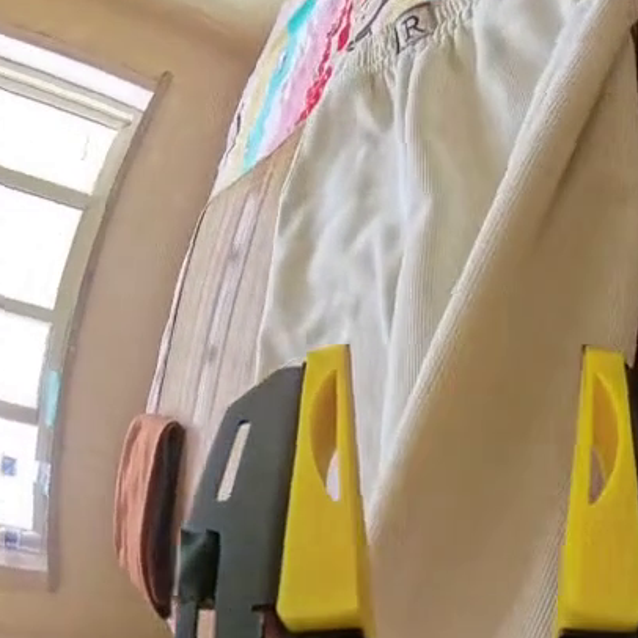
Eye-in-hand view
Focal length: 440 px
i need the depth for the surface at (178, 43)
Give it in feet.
about 4.9 feet
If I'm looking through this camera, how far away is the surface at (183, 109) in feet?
about 5.0 feet
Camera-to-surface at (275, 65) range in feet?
about 3.3 feet
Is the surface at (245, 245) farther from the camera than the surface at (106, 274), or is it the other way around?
the surface at (106, 274)
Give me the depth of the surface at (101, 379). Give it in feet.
about 4.8 feet
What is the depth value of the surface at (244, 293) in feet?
about 2.1 feet
